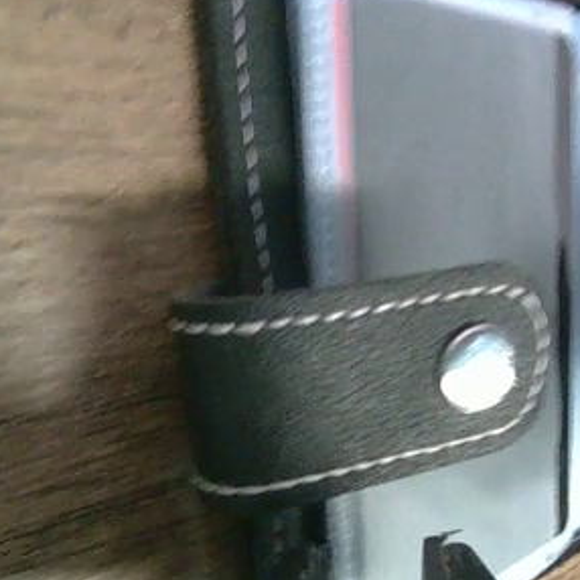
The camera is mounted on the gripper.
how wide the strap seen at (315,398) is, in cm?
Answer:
2.0 cm
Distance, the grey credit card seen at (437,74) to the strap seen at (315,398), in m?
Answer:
I get 0.053 m.
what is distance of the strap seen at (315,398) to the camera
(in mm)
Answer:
I'd say 77 mm.
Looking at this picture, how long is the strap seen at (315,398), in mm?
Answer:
It's 40 mm long.
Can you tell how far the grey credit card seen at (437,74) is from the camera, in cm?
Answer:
10.8 cm from the camera.
